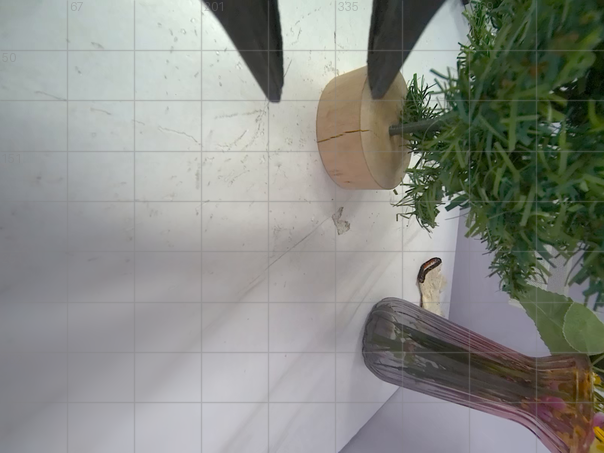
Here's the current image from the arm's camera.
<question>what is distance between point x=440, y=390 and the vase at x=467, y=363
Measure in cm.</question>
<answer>4.6 cm.</answer>
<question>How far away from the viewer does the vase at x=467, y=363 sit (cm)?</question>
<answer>25.4 cm.</answer>
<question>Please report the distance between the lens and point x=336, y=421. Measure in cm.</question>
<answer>30.5 cm.</answer>
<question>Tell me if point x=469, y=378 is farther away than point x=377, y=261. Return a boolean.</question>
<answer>False</answer>
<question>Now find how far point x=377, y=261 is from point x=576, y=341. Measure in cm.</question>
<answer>21.6 cm.</answer>
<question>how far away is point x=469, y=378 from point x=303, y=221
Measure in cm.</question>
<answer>23.6 cm.</answer>
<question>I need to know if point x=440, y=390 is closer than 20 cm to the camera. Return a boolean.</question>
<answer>False</answer>
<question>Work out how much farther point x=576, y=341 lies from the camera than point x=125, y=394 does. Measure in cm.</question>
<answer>7.0 cm.</answer>
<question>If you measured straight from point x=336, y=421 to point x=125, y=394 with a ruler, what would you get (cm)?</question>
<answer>24.8 cm.</answer>
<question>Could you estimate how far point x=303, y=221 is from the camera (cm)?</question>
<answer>23.6 cm.</answer>
